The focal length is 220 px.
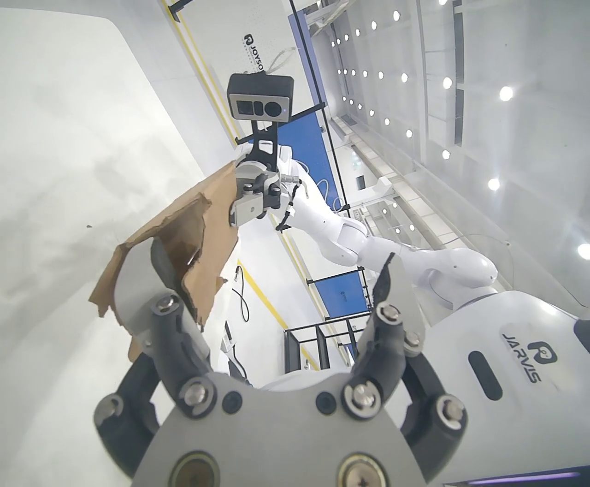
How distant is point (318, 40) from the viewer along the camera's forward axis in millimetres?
5543

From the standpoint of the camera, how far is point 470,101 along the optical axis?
3541 millimetres

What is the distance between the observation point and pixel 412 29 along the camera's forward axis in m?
3.949

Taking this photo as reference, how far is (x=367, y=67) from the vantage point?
18.642 ft

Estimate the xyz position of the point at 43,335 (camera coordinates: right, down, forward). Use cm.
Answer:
(-22.8, 8.4, 19.2)

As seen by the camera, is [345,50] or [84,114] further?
[345,50]

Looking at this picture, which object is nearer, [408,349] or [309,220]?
[408,349]

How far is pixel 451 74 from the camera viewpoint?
3.670 meters

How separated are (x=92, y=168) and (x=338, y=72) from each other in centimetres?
770.4

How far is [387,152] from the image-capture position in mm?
6194

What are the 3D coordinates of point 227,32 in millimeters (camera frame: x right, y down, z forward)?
(-543, -2148, 2075)

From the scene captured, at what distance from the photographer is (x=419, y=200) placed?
554.4 cm

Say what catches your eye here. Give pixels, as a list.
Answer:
- carton (217, 239)

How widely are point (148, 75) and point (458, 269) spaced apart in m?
2.079

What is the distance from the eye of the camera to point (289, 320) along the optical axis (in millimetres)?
2827

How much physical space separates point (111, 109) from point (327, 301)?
410.6 centimetres

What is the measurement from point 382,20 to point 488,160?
387.2 centimetres

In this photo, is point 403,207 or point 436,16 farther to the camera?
point 403,207
